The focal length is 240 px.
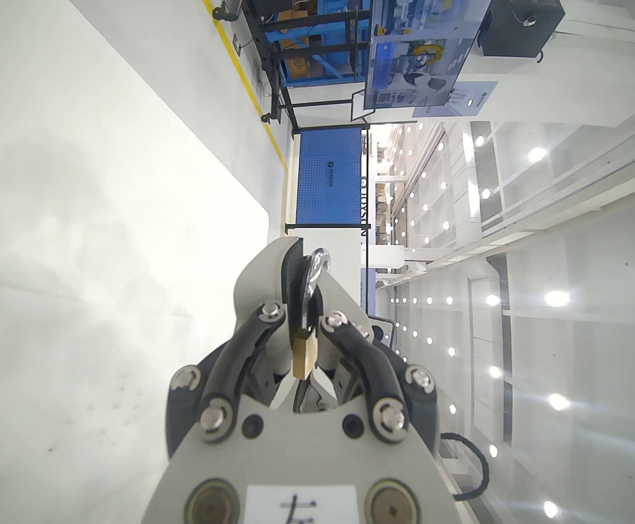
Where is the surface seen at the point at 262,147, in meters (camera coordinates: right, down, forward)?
(-0.462, -1.161, 2.378)

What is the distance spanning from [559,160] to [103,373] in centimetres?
603.2

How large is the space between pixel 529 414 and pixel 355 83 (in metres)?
6.616

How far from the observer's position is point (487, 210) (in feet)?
17.239

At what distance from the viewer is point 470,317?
5.792 m

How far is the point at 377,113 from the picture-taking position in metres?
2.993

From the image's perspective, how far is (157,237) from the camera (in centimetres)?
28.2

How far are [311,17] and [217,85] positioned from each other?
40.64 inches

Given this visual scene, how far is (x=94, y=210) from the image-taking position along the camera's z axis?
206 millimetres

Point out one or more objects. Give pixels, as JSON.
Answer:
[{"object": "silver shackle", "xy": [317, 266]}]

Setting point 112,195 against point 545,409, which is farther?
point 545,409

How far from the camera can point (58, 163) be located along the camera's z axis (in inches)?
6.80

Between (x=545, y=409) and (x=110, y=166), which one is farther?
(x=545, y=409)

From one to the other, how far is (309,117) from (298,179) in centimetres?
86.1

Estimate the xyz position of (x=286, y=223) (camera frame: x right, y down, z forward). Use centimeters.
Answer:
(-30.5, -55.0, 333.0)

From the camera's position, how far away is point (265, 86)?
2.343 meters

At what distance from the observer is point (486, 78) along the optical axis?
8.093 ft

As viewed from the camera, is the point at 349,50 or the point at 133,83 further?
the point at 349,50
